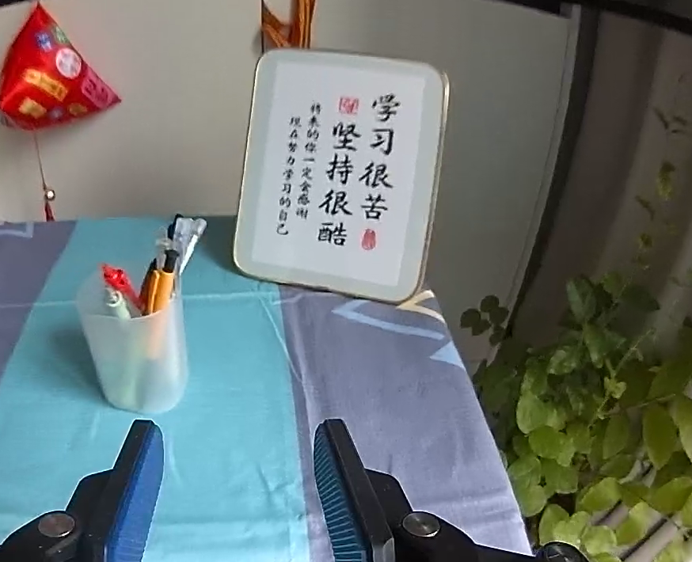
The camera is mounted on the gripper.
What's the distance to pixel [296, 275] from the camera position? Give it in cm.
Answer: Approx. 48.6 cm
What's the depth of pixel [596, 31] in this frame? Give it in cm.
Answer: Approx. 71.7 cm
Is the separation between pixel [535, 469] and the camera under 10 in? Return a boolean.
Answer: False
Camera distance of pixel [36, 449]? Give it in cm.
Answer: Approx. 28.4 cm
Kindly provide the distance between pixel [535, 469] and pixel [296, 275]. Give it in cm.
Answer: Approx. 39.5 cm
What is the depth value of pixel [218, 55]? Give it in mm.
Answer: Approx. 669 mm
